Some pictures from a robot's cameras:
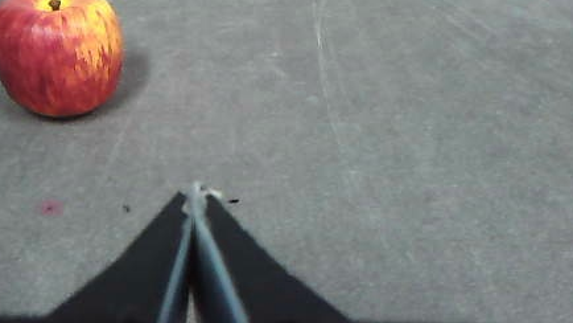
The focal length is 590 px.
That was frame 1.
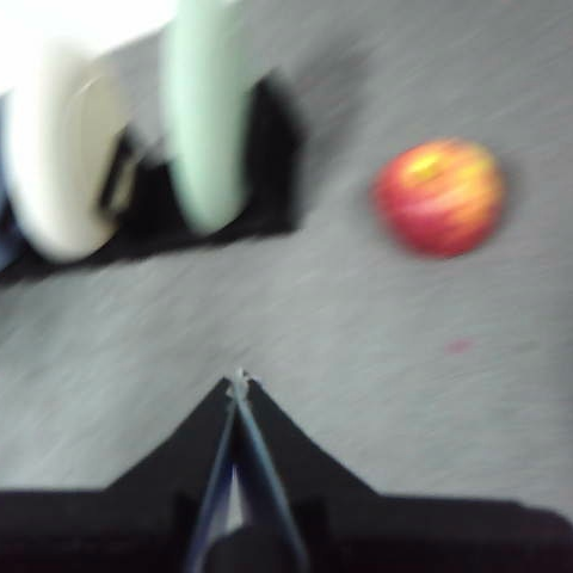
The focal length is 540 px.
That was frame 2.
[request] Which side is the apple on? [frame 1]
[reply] left
